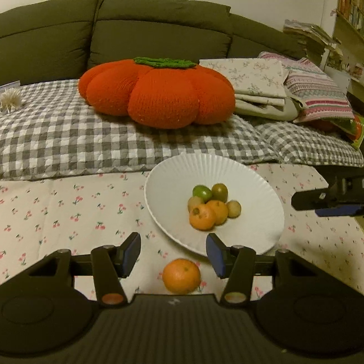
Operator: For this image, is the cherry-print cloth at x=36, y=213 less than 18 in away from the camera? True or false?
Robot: True
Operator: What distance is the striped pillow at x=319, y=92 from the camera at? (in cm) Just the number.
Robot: 58.0
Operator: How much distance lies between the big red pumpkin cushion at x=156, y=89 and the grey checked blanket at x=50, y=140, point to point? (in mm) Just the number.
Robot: 214
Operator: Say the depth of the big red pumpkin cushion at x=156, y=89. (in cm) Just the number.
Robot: 34.0
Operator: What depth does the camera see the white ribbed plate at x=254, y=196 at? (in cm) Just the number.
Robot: 34.0
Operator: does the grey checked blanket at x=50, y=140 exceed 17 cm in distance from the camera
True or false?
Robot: True
